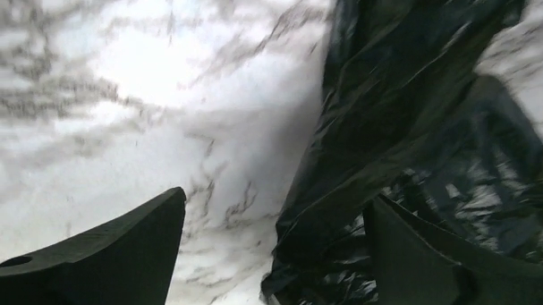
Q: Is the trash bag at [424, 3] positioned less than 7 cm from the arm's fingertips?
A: no
